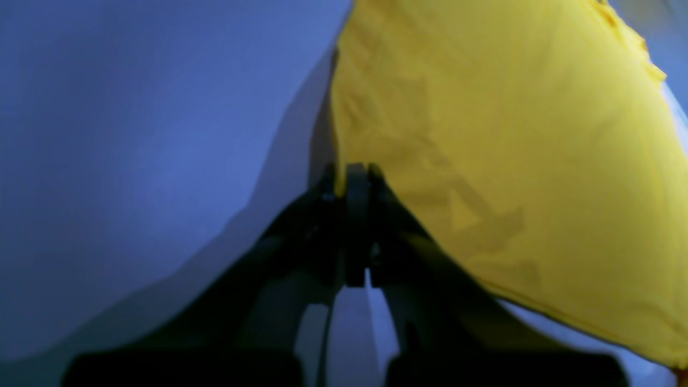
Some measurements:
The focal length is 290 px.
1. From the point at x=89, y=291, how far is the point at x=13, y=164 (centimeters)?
4.5 centimeters
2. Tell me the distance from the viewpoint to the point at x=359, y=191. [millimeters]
100 millimeters
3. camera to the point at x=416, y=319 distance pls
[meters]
0.073 meters
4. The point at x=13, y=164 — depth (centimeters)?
8.5 centimeters
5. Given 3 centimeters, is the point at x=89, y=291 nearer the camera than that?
no
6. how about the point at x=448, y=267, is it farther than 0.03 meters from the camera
yes
